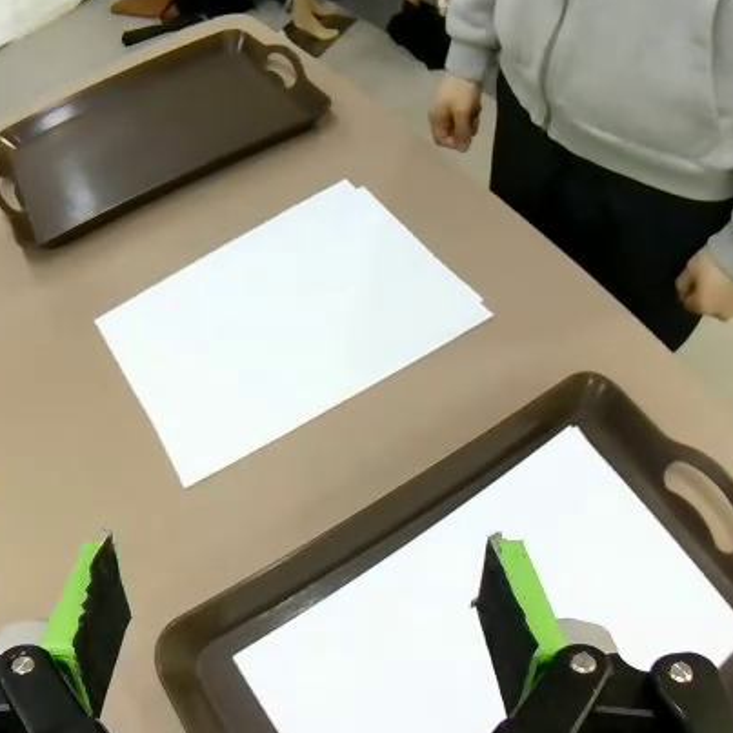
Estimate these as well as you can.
Q1. Is the paper sheet at <322, 302>'s width bigger than 20 cm? Write 1 for yes and 0 for no.
A1. 1

